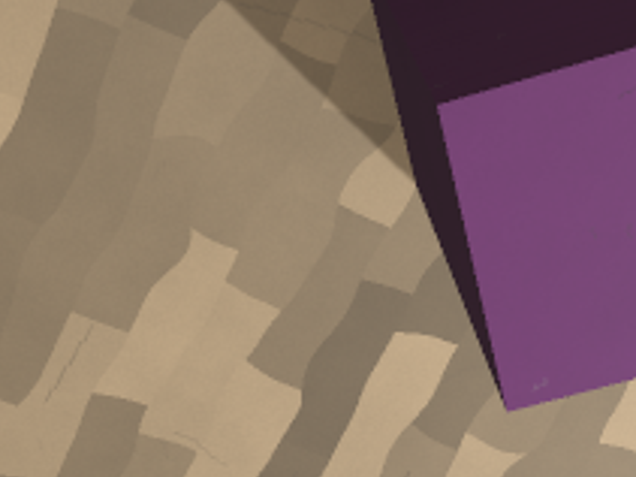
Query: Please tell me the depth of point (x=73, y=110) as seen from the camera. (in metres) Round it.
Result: About 0.29 metres
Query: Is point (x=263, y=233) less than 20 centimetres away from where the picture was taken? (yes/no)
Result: No
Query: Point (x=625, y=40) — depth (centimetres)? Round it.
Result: About 21 centimetres
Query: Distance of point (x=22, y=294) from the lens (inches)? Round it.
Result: About 12 inches
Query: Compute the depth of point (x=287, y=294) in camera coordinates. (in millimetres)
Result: About 315 millimetres
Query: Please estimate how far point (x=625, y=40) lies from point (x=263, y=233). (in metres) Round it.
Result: About 0.12 metres
